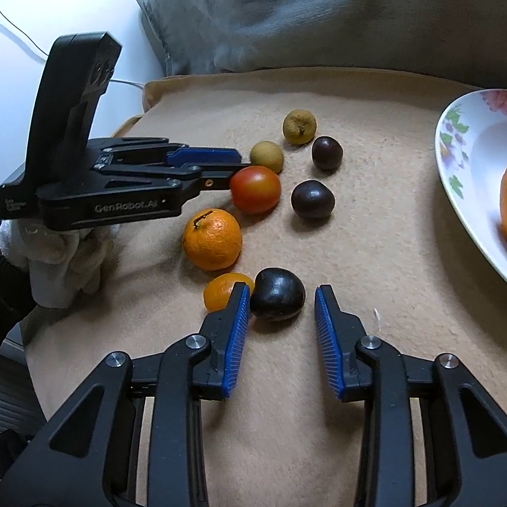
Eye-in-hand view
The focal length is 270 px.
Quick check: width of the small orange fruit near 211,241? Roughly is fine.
Side to side, the width of the small orange fruit near 211,241 is about 36 mm.
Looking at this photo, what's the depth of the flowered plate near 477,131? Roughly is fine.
The distance between the lens and the flowered plate near 477,131 is 132 mm.
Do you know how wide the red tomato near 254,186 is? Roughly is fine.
A grasp on the red tomato near 254,186 requires a jaw opening of about 31 mm.
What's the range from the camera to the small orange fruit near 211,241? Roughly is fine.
Relative to the camera, the small orange fruit near 211,241 sits at a depth of 143 mm.
